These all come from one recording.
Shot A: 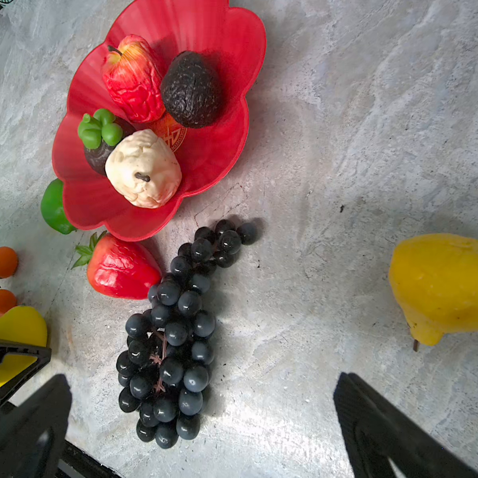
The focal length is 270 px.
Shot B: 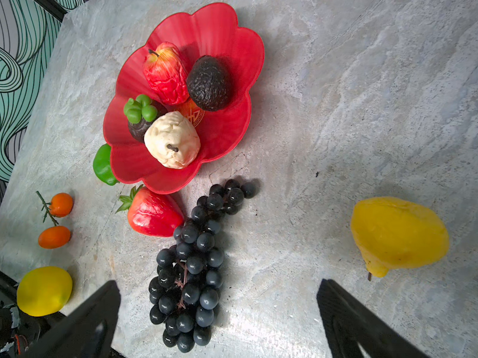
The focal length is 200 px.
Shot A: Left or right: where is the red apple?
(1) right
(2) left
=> 2
